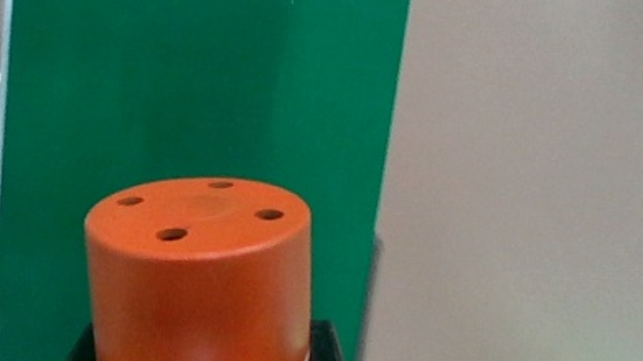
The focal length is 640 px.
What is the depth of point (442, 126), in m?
0.357
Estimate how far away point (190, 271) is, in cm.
11.2
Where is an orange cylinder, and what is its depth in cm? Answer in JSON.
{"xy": [200, 262], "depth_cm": 11.2}
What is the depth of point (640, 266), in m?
0.437
